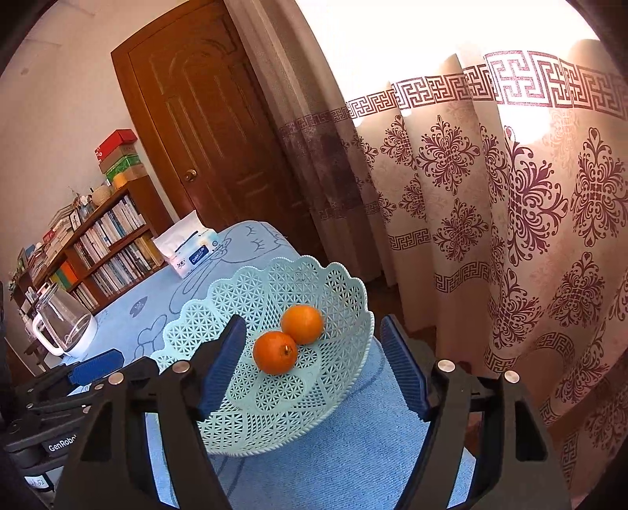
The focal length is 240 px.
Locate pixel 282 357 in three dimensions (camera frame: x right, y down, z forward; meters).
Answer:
(-0.024, 0.084, 0.189)

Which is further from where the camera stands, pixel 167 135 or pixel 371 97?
pixel 167 135

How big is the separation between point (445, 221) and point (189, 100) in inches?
55.87

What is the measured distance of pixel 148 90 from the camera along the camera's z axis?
93.5 cm

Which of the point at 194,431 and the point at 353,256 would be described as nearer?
the point at 194,431

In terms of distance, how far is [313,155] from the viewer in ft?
2.962

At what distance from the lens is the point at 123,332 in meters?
0.382

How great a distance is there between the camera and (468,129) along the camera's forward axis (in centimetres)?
31.4

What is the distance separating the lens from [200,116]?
110.3 cm

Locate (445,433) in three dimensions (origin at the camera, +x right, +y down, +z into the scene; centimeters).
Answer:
(3.4, 4.4, 4.1)

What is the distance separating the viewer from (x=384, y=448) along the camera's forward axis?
115 millimetres

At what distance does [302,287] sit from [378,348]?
0.360 ft

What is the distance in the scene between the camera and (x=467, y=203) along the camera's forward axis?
397 millimetres

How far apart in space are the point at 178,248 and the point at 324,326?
0.416m

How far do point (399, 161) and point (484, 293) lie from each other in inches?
15.73

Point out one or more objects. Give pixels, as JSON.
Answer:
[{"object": "white handle", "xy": [40, 336]}]

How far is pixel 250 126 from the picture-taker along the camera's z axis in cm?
119.1

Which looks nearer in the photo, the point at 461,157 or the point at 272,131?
the point at 461,157
